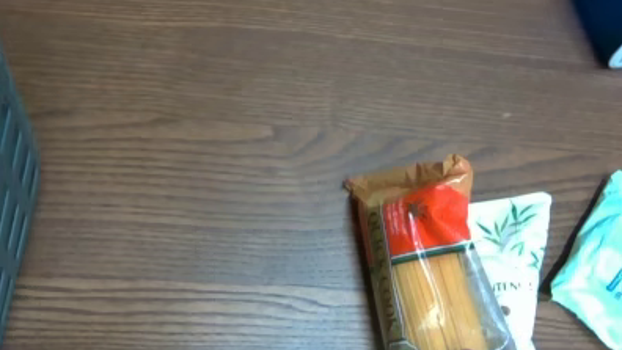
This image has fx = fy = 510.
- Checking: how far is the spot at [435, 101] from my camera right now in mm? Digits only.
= 435
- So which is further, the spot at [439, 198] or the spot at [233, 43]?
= spot at [233, 43]
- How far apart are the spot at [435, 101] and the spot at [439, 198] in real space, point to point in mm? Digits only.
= 137
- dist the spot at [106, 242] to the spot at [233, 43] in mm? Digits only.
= 187
